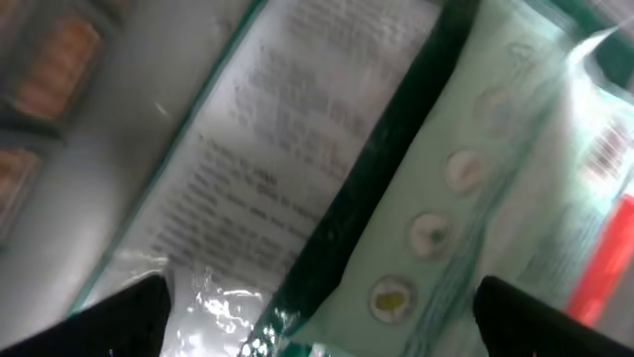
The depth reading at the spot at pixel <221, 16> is 104 mm.
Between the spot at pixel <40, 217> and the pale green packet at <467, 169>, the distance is 132 mm.
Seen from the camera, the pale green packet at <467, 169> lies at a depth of 103 mm.
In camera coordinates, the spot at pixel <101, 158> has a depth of 97 mm.
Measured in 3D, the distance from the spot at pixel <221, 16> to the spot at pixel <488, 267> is 119 mm.
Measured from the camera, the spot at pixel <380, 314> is 100 mm away.
